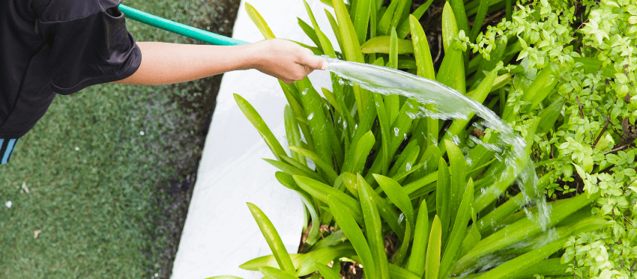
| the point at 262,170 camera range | 122.5 centimetres |
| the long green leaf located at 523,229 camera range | 90.0 centimetres |
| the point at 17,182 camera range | 124.3 centimetres |
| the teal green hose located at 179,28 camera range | 82.5 centimetres |
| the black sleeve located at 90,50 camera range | 65.1 centimetres |
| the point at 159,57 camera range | 72.1 centimetres |
